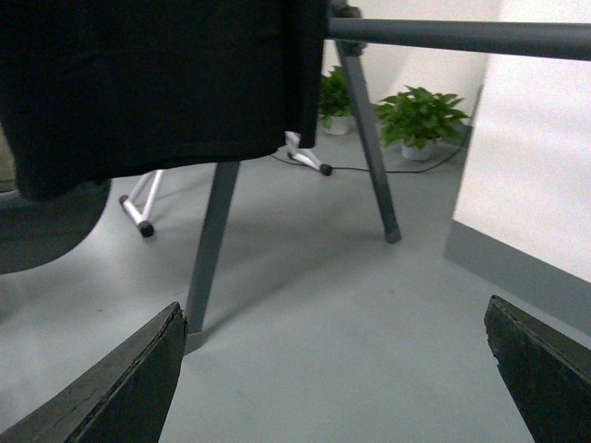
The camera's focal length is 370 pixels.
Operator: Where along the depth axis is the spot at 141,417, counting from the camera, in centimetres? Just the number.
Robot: 7.8
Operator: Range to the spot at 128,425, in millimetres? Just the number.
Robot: 73
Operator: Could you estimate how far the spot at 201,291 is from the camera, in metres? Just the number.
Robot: 0.691
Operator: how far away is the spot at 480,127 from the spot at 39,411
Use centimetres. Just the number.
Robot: 88.4
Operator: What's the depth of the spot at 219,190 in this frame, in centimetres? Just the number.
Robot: 59.0
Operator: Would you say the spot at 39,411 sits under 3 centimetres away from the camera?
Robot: No.
